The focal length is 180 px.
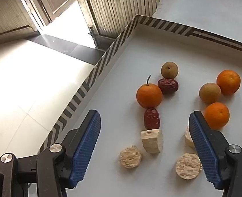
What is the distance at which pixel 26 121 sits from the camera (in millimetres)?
1223

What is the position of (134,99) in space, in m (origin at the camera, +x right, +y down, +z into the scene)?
(0.018, 0.001, 0.241)

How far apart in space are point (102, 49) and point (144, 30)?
116.3 centimetres

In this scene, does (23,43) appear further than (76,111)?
Yes

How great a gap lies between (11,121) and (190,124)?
4.899 ft

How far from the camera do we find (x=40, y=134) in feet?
3.78

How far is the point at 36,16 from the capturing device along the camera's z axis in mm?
1574

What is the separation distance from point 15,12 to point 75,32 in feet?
2.39

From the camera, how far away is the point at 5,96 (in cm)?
138.8

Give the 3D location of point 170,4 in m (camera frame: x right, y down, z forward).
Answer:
(0.103, -0.200, 0.332)

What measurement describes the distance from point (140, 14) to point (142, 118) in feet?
2.74

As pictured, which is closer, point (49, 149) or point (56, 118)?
point (49, 149)

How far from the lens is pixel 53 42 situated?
1.59 metres

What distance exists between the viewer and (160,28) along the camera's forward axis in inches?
10.55

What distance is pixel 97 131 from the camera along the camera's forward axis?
11.8 cm

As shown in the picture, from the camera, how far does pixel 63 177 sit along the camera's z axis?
0.07 meters

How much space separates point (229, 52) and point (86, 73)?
1.18 meters

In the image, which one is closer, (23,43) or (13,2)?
(13,2)

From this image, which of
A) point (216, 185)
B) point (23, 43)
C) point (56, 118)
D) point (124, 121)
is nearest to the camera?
point (216, 185)

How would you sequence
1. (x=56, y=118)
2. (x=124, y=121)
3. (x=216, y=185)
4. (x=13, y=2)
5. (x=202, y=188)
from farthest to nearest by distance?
1. (x=13, y=2)
2. (x=56, y=118)
3. (x=124, y=121)
4. (x=202, y=188)
5. (x=216, y=185)

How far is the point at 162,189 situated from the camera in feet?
0.59

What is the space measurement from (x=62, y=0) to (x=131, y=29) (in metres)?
1.92

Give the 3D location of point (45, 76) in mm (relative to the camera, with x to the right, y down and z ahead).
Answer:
(-638, -162, 1391)
